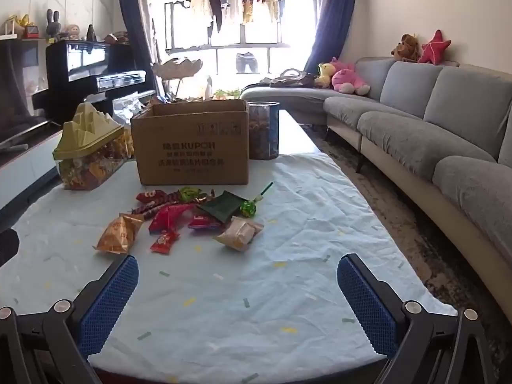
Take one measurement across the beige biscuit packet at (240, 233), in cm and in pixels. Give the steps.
Physical size: about 3.8 cm
Edge pixels: (228, 224), (250, 241)
Size in the image = sqrt((250 - 228)^2 + (241 - 224)^2) = 28 px
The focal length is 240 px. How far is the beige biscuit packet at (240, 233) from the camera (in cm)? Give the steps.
Depth = focal length * physical size / size in the image = 240 * 3.8 / 28 = 32.6 cm
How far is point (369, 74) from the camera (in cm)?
210.3
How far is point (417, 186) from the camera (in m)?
0.83
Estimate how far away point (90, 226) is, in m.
0.36
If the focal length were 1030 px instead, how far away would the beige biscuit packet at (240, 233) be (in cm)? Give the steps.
Depth = focal length * physical size / size in the image = 1030 * 3.8 / 28 = 139.8 cm
